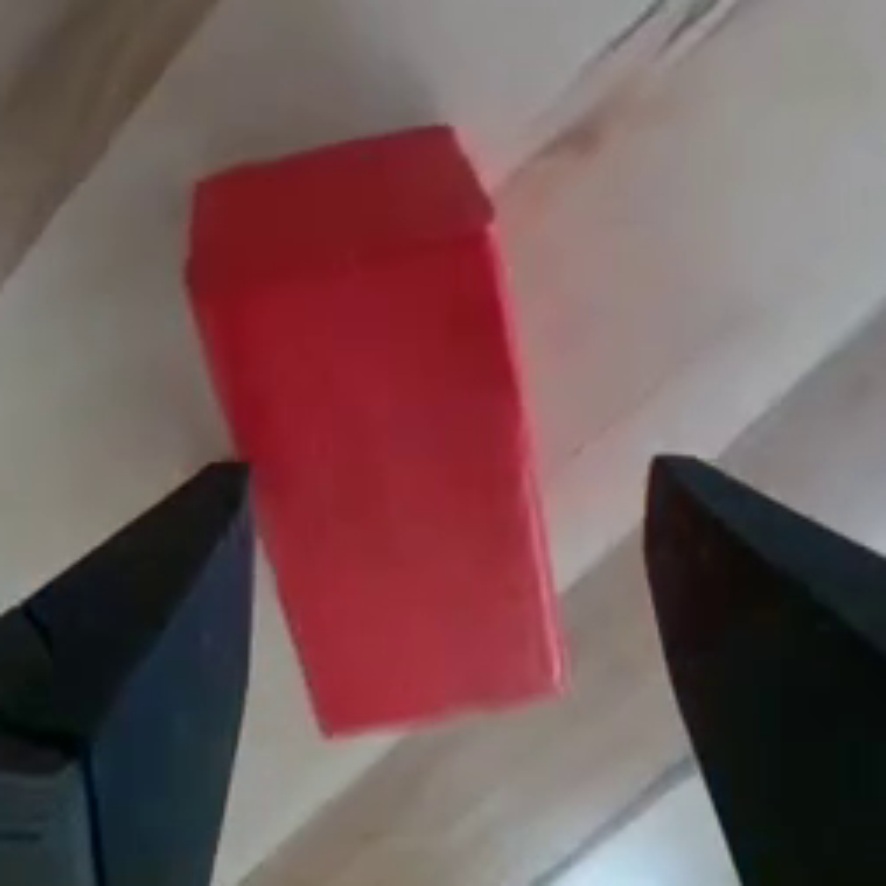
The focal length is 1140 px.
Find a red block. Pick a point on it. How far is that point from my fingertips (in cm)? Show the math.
Where the fingertips would meet: at (458, 505), depth ~ 10.9 cm
Red block: at (344, 274), depth ~ 10.3 cm
Forward = object depth - fingertip depth = 10.3 - 10.9 = -0.6 cm
Right of the fingertips ~ -1.1 cm
Down from the fingertips ~ -2.2 cm
Straight-line distance = sqrt(forward**2 + right**2 + down**2) = sqrt((-0.6)**2 + (-1.1)**2 + (-2.2)**2) = 2.5 cm
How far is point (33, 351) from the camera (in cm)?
13.9
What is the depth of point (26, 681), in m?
0.064
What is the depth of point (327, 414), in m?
0.109
